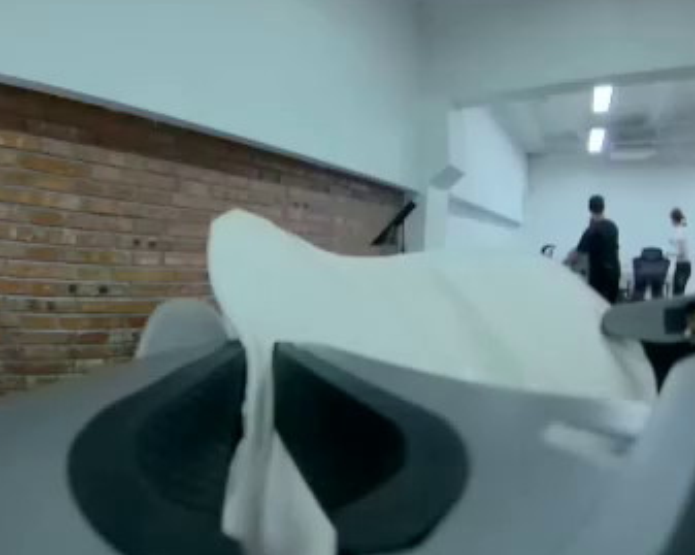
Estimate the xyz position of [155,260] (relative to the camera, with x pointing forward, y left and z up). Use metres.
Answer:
(0.997, 0.688, 0.032)

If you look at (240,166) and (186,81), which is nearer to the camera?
(186,81)

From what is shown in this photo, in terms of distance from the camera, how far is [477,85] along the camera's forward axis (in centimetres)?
200.8

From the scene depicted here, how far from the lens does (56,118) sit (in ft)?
1.937

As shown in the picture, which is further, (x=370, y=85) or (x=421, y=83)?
(x=421, y=83)

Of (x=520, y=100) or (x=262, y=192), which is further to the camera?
(x=520, y=100)

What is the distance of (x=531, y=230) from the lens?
228.47 inches

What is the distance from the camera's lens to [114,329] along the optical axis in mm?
924

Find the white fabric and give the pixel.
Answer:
(456,314)

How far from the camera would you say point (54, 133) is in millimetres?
601

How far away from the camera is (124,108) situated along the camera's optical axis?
69.0 centimetres

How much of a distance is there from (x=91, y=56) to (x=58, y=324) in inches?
34.92

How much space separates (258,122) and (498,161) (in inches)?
157.62

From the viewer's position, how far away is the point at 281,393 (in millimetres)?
116

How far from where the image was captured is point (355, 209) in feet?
6.308

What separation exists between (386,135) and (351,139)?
0.381m

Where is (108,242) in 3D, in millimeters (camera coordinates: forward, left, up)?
(839, 789, 80)

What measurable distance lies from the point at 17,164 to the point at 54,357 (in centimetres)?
66.7
